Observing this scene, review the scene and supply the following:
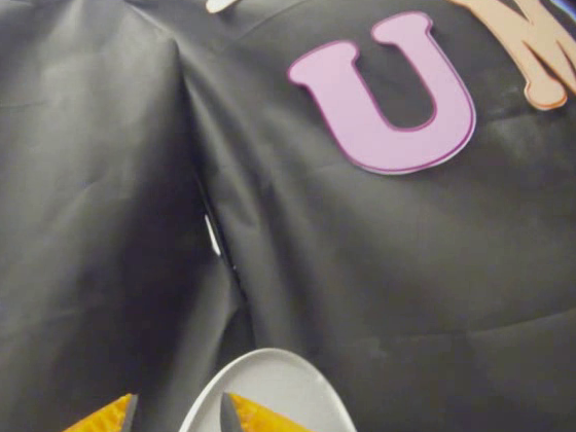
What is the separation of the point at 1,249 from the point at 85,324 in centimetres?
14.2

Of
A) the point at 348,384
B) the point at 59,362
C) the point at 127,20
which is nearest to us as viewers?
the point at 59,362

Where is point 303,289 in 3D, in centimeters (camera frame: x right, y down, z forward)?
(3.0, 13.7, 54.0)

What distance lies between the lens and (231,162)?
0.611 m

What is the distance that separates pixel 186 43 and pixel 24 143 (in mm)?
557

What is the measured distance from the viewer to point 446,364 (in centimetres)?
44.0

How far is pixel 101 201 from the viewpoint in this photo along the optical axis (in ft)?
1.276

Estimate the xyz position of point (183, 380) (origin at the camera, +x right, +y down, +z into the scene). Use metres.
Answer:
(-0.119, 0.237, 0.353)

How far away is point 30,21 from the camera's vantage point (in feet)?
1.549

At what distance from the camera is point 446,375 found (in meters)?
0.435

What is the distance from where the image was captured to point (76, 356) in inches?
10.46

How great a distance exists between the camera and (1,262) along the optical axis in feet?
0.835

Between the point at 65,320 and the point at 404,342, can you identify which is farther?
the point at 404,342

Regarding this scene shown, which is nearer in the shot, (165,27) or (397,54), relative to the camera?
(397,54)

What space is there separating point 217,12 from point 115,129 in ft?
1.689

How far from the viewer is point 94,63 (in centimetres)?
53.5

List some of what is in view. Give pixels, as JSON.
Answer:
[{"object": "white toilet lid", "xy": [283, 381]}]

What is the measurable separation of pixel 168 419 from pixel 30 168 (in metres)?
0.419
